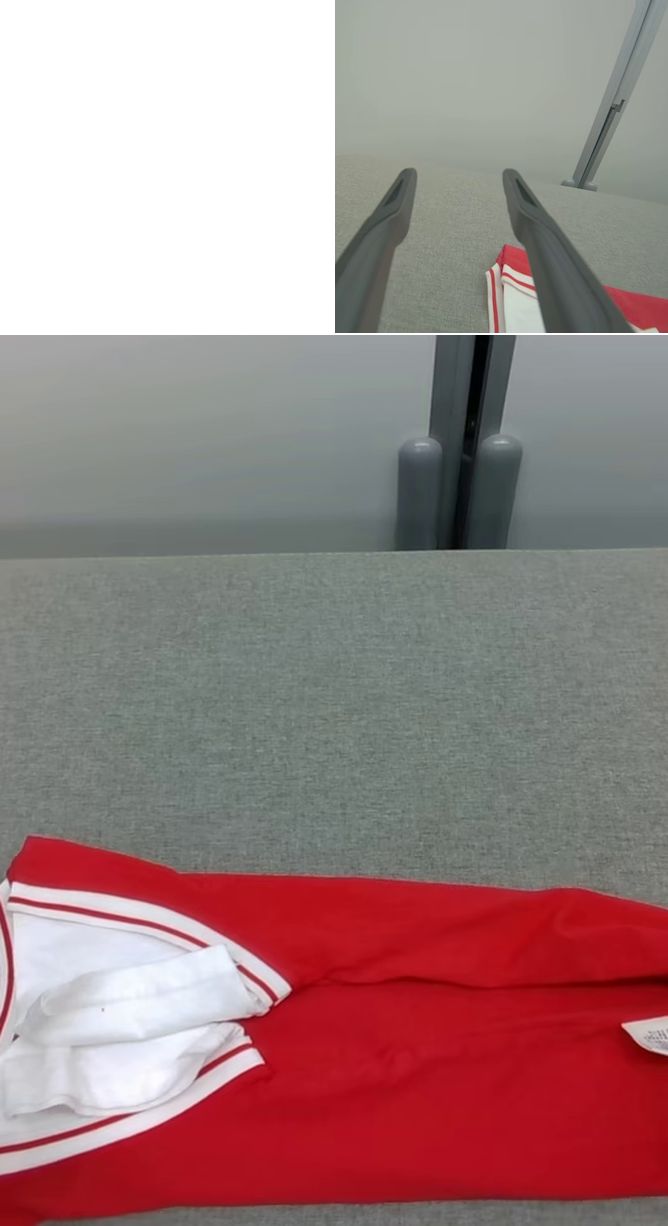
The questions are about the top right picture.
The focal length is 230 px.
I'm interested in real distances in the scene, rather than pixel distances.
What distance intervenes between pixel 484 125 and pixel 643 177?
0.53 metres

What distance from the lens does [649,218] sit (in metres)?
0.41

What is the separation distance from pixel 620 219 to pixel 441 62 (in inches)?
22.68

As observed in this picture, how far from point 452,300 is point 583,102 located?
0.62 m

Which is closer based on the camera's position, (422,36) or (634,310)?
(634,310)

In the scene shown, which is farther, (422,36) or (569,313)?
(422,36)

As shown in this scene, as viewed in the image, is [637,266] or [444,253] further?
[637,266]

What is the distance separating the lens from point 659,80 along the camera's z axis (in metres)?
0.64

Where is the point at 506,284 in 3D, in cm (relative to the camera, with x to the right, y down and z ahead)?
(0.4, 11.4, 22.3)

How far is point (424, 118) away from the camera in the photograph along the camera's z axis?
69.9 cm

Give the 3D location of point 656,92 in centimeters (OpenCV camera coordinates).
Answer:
(41.4, -20.0, 65.6)

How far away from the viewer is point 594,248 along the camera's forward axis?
30.8cm

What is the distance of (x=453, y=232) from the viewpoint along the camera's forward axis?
0.28 meters

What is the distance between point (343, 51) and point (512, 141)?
0.59 meters

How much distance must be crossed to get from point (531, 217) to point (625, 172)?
78.8cm

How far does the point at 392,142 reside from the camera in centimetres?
74.0

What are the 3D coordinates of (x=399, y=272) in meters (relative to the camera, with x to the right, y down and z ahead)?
(-0.102, 0.108, 0.217)

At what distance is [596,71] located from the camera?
0.63 metres

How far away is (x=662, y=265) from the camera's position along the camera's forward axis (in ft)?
1.00

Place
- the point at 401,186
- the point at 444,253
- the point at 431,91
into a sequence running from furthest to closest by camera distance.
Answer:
1. the point at 431,91
2. the point at 444,253
3. the point at 401,186

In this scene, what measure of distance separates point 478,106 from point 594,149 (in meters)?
0.38

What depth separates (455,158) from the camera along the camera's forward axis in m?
0.76

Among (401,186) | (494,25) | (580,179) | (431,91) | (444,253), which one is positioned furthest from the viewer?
(580,179)
